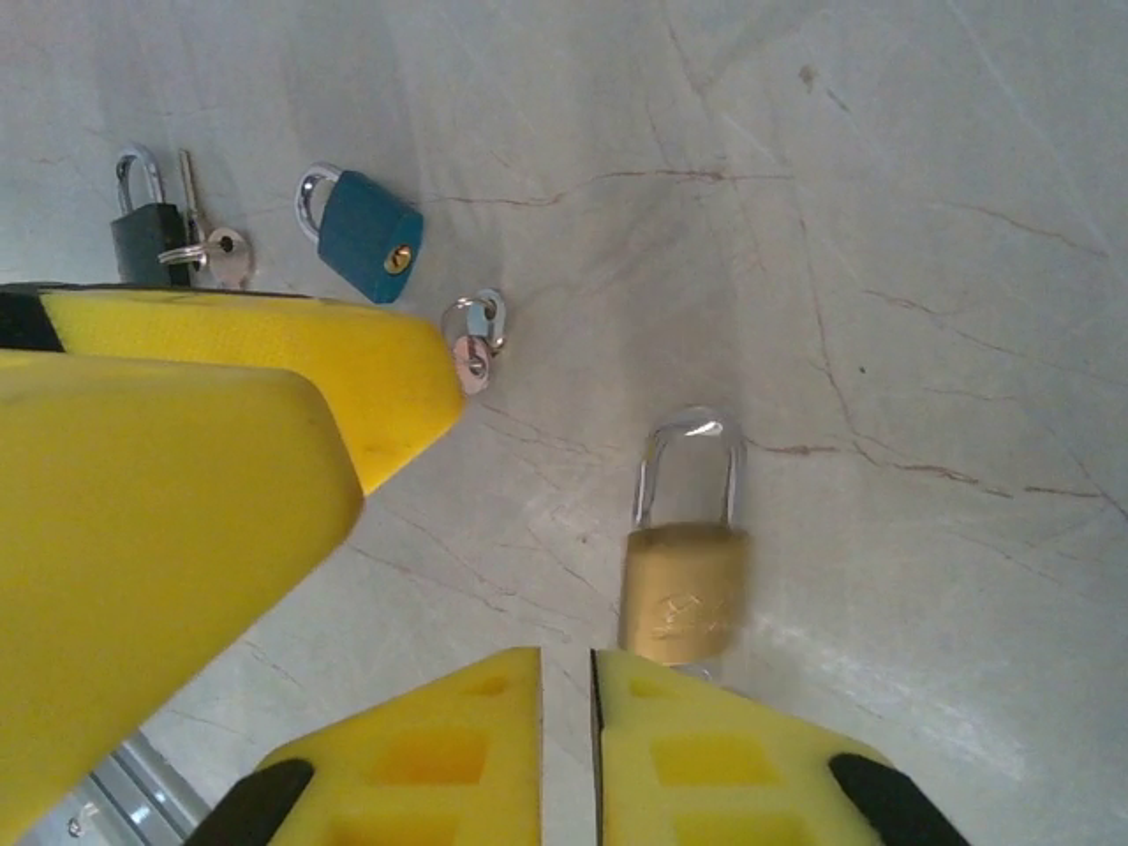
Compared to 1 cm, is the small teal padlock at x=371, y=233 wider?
yep

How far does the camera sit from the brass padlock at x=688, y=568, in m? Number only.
0.135

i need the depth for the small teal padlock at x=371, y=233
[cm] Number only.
16.7

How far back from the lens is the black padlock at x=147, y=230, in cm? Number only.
22.1

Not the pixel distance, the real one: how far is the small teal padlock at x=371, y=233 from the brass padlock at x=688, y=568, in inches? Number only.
4.2

